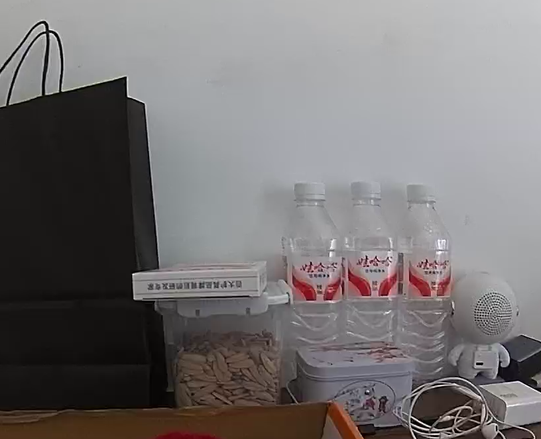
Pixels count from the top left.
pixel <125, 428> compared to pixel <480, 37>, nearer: Pixel <125, 428>
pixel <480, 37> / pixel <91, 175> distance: 50.8 centimeters
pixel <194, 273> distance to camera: 37.1 centimeters
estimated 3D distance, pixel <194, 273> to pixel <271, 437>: 13.8 centimeters
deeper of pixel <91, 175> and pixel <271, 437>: Pixel <91, 175>
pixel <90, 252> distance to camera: 42.3 centimeters
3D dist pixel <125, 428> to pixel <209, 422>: 5.6 centimeters
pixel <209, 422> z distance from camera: 29.0 centimeters
